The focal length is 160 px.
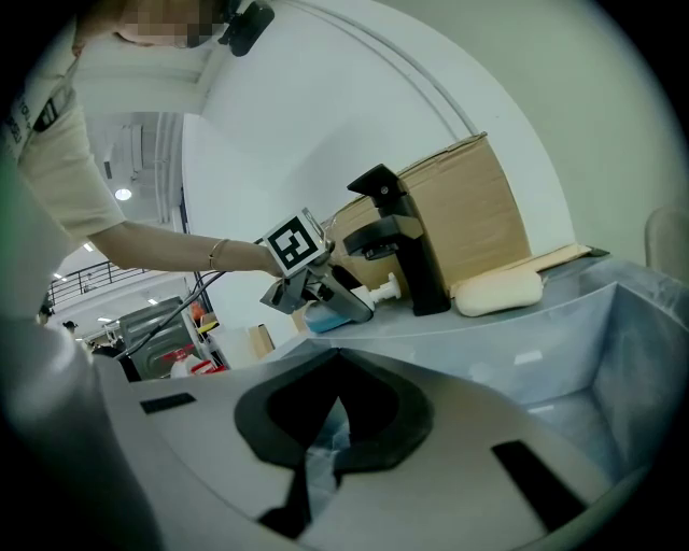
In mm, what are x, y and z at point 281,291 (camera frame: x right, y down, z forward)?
(-100, 30, 253)

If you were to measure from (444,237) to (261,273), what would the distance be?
0.646 m

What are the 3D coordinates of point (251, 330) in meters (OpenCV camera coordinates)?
(-0.531, 0.338, 0.837)

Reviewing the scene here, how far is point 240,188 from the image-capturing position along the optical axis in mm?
598

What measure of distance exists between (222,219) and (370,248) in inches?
41.02

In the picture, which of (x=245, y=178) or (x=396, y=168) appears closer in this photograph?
(x=396, y=168)

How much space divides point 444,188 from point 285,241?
23.5 cm

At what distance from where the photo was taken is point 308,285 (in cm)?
22.5

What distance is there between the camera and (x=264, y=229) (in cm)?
54.9

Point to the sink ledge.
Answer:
[506,318]

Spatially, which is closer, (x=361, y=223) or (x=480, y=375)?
(x=480, y=375)

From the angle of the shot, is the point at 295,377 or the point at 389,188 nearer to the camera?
the point at 295,377

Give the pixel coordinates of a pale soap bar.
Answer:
(496, 294)

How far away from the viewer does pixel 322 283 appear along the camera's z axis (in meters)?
0.222

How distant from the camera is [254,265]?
0.236 m

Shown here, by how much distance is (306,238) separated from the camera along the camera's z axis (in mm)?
196

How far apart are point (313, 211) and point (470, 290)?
37.1 centimetres

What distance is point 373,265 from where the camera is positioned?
303mm

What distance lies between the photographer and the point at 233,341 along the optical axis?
826 millimetres
